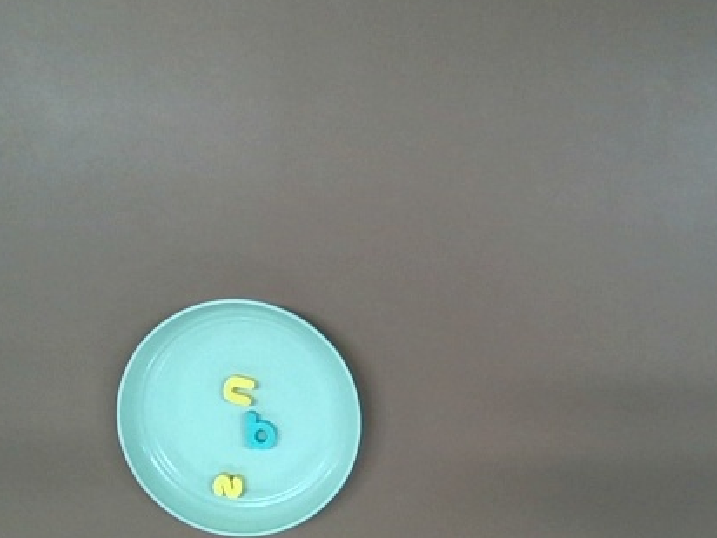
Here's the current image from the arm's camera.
Query: From this photo, how wide is the blue plate in inches?
Result: 7.8 in
Query: Camera-to-blue plate range in inches?
Result: 22.3 in
